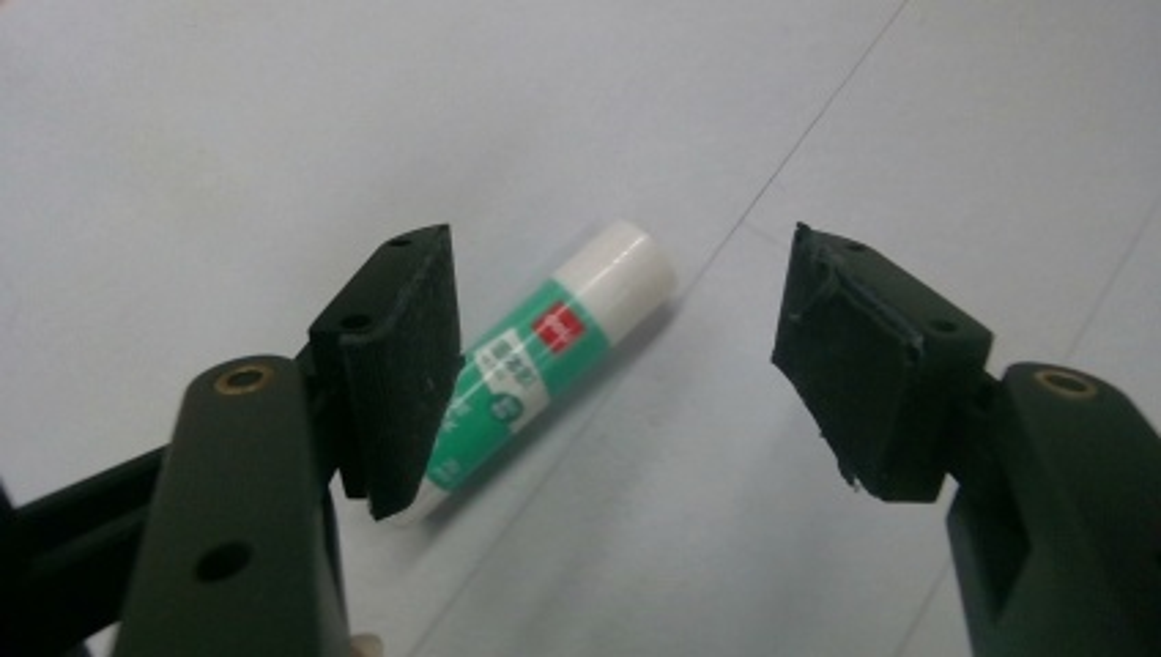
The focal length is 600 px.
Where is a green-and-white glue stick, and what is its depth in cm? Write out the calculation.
Location: (611, 286)
Opposite edges: (482, 337), (545, 406)
Size in pixels = √((545 − 482)² + (406 − 337)²) = 93 px
True size ≈ 2.4 cm
Distance from the camera = focal length × true size ÷ size in pixels = 600 × 2.4 ÷ 93 = 15.5 cm
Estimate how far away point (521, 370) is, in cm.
14.7
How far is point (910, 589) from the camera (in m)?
0.143
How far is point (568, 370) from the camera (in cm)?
15.1
